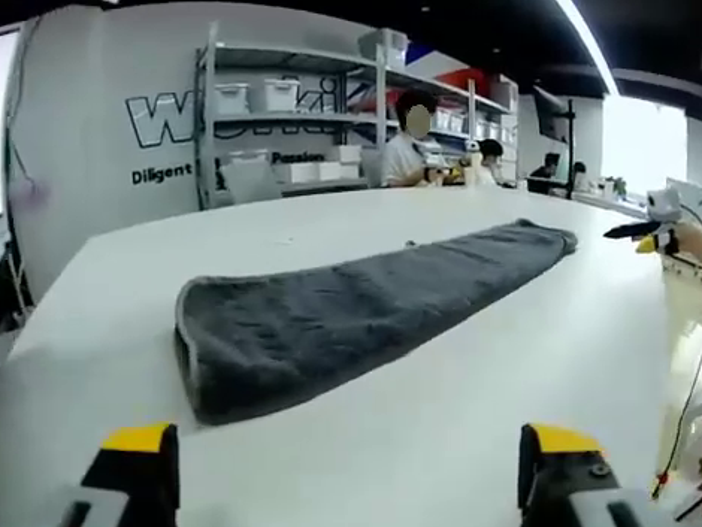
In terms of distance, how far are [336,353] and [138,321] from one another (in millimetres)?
237

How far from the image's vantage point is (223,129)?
94.10 inches

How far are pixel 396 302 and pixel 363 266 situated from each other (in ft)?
0.33

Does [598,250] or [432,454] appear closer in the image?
[432,454]

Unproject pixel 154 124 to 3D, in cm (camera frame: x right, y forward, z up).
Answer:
(-160.0, 201.9, 115.8)

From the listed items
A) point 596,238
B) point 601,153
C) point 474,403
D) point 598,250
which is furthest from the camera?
point 601,153

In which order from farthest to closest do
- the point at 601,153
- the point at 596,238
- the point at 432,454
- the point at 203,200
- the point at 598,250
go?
1. the point at 601,153
2. the point at 203,200
3. the point at 596,238
4. the point at 598,250
5. the point at 432,454

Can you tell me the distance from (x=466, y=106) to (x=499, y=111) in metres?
0.70

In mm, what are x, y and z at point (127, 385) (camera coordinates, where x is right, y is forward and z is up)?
(-180, 191, -94)

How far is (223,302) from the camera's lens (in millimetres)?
286

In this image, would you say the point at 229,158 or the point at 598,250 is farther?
the point at 229,158

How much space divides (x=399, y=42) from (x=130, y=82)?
8.085 feet

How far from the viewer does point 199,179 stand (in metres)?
2.40

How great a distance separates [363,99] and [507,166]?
2743 millimetres

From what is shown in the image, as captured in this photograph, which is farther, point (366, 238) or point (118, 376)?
point (366, 238)

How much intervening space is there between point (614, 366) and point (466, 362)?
14.6cm

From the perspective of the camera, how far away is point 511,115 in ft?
14.40

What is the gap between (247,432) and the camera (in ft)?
0.54

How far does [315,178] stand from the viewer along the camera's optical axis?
2.47 m

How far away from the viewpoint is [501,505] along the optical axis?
10.7 cm

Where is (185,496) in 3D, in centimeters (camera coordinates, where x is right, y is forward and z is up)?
(-8.8, 11.3, -11.9)

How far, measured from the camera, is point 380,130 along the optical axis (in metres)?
2.57

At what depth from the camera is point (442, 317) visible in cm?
26.9
